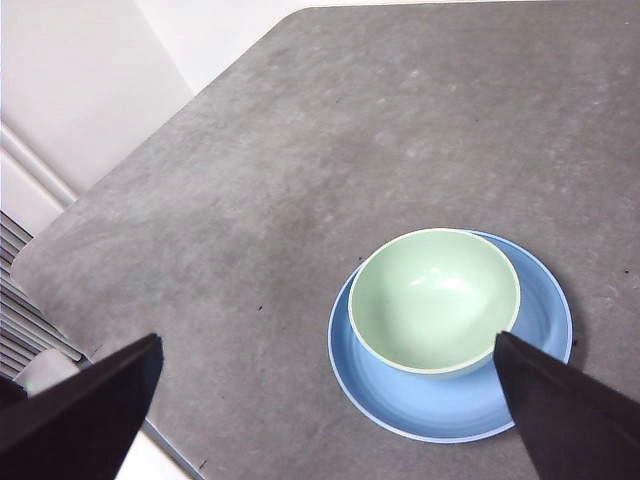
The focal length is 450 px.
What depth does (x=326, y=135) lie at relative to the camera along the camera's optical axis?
65.6cm

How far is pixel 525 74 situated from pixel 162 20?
1043 mm

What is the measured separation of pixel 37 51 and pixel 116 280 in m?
0.909

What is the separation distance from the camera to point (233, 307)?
1.654 ft

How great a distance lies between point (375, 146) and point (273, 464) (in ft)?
1.310

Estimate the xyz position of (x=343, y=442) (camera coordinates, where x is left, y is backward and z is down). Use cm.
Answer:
(-1.3, -37.2, 16.8)

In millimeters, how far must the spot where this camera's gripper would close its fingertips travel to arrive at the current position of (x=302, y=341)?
332

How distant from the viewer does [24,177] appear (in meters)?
1.297

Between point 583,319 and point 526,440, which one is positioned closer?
point 526,440

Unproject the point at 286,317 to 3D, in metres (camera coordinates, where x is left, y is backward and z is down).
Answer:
(0.044, -0.471, 0.083)

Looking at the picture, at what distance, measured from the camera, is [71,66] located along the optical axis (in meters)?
1.228

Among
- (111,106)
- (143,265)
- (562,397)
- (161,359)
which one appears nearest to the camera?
(562,397)

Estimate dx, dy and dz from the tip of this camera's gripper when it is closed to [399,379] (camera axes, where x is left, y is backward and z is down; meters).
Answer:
(-0.060, -0.264, 0.091)

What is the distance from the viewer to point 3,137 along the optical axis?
1.221 meters

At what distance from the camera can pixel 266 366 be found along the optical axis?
44.2 cm

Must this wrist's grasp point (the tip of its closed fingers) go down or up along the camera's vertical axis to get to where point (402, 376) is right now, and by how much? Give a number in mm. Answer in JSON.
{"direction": "down", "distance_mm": 89}

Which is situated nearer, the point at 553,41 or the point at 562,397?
the point at 562,397

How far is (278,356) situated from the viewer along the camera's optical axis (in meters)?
0.444

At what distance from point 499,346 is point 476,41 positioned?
66.9 centimetres

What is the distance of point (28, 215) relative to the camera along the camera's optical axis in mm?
1348

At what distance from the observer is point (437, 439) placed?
1.088 ft

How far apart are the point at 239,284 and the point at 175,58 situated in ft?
3.520

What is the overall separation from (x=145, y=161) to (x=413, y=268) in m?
0.558

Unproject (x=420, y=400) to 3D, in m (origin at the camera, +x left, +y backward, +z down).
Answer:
(-0.076, -0.370, 0.133)

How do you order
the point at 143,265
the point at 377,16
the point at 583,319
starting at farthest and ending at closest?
the point at 377,16
the point at 143,265
the point at 583,319

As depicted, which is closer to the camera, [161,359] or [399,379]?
[161,359]

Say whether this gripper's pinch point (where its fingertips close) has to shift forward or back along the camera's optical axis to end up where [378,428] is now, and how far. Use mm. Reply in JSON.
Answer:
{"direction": "forward", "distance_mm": 247}
